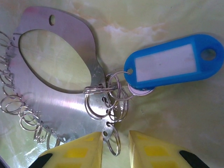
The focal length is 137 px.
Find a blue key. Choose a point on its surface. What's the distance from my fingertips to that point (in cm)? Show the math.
Where the fingertips would meet: pixel (115, 137), depth ≈ 9.3 cm
Blue key: pixel (171, 66), depth ≈ 7.0 cm
Forward = object depth − fingertip depth = 7.0 − 9.3 = -2.3 cm
Right of the fingertips ≈ 2.9 cm
Down from the fingertips ≈ -4.6 cm
Distance = √(forward² + right² + down²) = √((-2.3)² + 2.9² + (-4.6)²) = 5.9 cm
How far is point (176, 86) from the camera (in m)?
0.076
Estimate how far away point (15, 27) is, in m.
0.157
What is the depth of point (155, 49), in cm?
7.4
